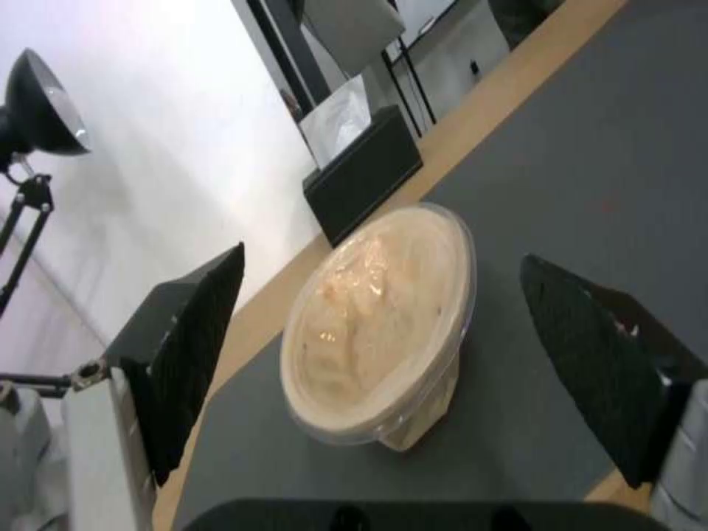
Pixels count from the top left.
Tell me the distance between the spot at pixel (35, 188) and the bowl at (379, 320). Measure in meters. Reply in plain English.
Close to 0.556 m.
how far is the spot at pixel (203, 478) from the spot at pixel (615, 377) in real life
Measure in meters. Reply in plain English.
Around 0.397 m, point to point.
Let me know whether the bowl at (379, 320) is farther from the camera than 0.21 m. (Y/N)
Y
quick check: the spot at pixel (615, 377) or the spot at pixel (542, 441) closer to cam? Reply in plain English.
It's the spot at pixel (615, 377).
